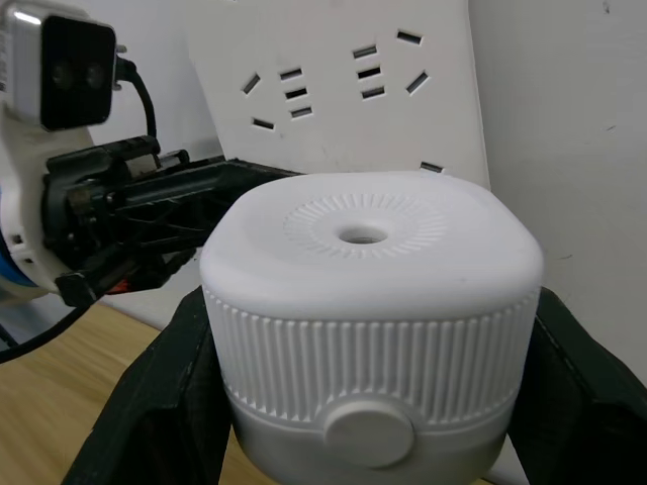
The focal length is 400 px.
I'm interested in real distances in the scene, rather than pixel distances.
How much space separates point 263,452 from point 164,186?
0.093 metres

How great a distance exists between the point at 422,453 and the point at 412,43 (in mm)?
104

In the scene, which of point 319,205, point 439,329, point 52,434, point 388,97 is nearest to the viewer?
point 439,329

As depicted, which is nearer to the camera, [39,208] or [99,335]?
[39,208]

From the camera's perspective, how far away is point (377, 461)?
6.1cm

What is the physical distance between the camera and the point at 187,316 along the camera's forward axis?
0.073 m

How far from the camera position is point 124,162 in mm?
141

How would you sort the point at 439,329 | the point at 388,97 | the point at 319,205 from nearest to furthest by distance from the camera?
the point at 439,329 → the point at 319,205 → the point at 388,97

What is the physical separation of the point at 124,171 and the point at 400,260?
0.120 meters

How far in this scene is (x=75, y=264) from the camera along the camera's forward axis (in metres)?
0.149

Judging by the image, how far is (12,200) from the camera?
0.139 metres

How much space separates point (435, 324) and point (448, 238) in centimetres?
1.7

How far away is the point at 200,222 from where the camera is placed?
0.429ft

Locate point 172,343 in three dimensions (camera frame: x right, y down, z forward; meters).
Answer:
(-0.026, 0.018, 0.067)

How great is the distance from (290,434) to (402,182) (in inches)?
2.25

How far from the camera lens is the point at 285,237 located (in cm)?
6.9

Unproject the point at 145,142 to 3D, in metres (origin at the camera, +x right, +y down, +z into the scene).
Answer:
(-0.069, -0.037, 0.152)

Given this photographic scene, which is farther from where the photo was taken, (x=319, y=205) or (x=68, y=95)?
(x=68, y=95)

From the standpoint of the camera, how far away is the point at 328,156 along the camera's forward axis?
0.127 m

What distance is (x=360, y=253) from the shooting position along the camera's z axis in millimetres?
64

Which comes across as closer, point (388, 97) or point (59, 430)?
point (388, 97)

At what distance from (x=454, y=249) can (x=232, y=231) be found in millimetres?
38

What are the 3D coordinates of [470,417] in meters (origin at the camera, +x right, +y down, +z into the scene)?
(0.023, 0.028, 0.061)
